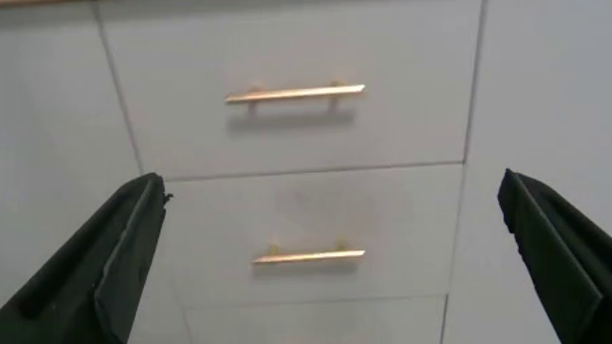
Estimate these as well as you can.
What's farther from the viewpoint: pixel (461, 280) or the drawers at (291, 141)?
pixel (461, 280)
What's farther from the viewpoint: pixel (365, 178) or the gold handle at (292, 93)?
pixel (365, 178)
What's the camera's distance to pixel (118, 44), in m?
0.512 meters
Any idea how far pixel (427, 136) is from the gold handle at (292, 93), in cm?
19.0 centimeters
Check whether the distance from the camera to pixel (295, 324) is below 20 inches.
no
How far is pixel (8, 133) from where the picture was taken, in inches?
22.1 inches
